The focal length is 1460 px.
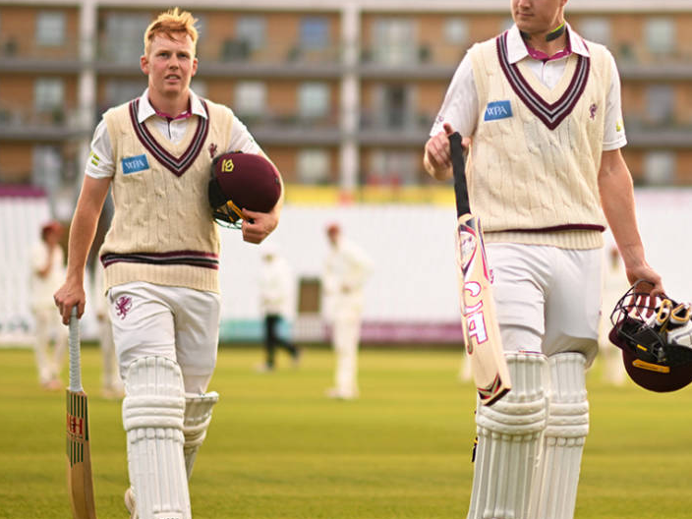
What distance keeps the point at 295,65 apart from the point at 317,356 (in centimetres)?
3176

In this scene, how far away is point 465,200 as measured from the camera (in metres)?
6.35

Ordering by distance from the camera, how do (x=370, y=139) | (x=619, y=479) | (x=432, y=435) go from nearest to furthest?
(x=619, y=479)
(x=432, y=435)
(x=370, y=139)

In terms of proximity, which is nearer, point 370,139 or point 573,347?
point 573,347

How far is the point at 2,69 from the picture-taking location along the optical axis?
70.6m

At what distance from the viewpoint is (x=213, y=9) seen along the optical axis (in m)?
71.4

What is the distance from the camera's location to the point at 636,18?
70.3 metres

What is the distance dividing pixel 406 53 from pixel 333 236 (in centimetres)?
4955

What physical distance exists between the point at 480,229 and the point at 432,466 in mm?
6283

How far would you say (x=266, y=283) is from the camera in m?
30.3

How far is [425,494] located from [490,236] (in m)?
4.19

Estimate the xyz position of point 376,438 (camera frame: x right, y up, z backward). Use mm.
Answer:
(317, -1834, -14980)

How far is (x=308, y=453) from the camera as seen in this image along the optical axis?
13.3m

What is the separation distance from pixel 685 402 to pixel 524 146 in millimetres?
16989

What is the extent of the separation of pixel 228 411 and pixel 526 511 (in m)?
12.2

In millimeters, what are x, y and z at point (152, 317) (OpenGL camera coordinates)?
(-953, -284, -7271)

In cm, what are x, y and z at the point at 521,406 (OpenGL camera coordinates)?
(76, -63, -629)

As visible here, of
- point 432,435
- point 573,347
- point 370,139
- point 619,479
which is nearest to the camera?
point 573,347

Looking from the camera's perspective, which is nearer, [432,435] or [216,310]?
[216,310]

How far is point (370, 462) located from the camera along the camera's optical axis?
1261 cm

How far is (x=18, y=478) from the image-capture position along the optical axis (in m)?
10.9

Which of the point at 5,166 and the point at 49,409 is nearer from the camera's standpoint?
the point at 49,409

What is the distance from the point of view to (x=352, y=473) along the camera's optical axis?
1169cm
